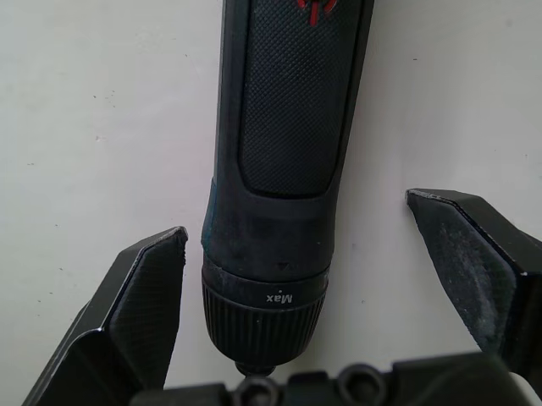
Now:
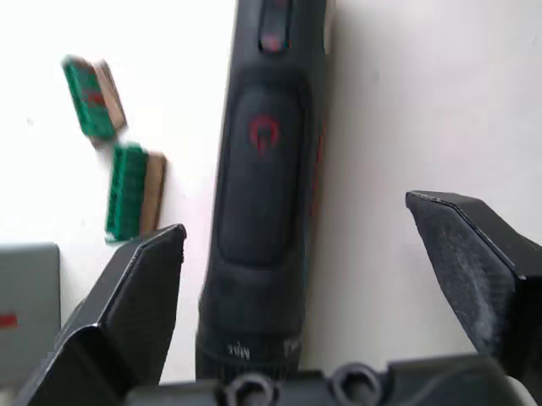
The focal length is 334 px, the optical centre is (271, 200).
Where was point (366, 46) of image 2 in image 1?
out of view
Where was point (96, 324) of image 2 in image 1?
on the gripper
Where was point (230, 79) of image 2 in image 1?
out of view
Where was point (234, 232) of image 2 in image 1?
moved
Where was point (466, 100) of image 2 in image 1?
out of view
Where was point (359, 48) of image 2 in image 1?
out of view
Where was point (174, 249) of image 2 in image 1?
on the gripper
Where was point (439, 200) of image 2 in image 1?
on the gripper
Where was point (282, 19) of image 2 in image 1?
out of view
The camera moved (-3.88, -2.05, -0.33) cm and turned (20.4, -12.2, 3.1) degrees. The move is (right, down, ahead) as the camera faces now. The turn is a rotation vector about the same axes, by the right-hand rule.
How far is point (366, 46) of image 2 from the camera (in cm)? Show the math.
Same point in image 1: out of view, so can't triangulate
Depth by eye ≈ 11.6 cm
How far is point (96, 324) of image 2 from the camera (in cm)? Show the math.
Same point in image 1: it moves with the camera, so can't triangulate
Depth by eye ≈ 6.0 cm
